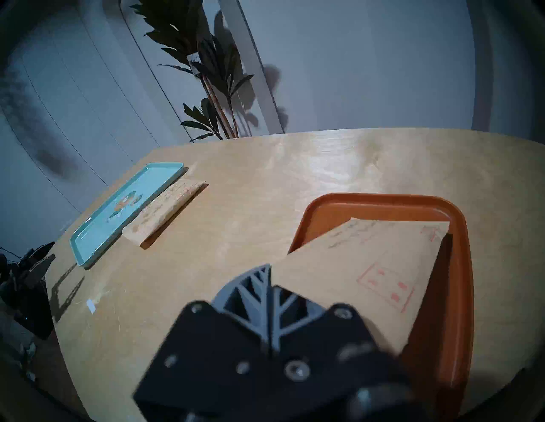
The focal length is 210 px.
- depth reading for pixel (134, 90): 198cm
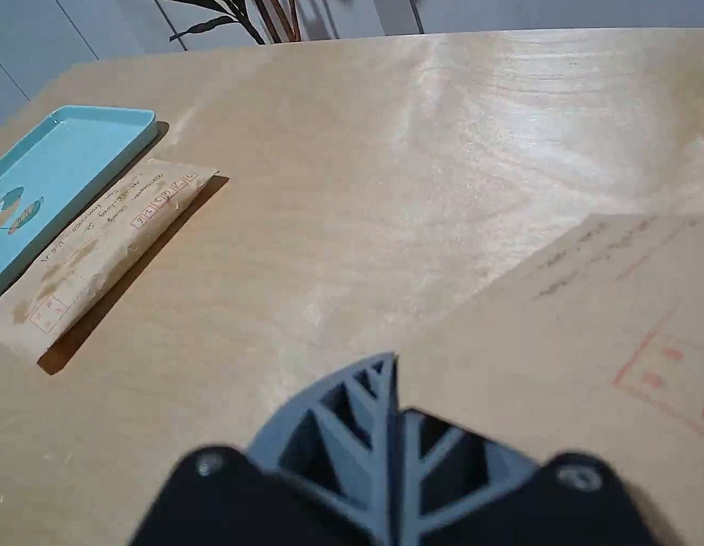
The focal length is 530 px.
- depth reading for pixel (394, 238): 28cm
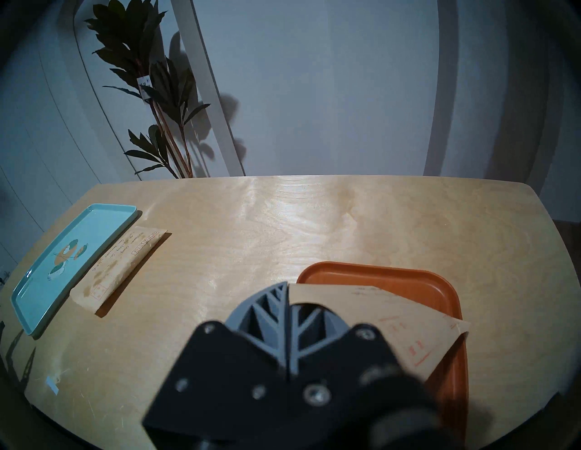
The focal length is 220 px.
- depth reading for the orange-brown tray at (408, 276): 24cm
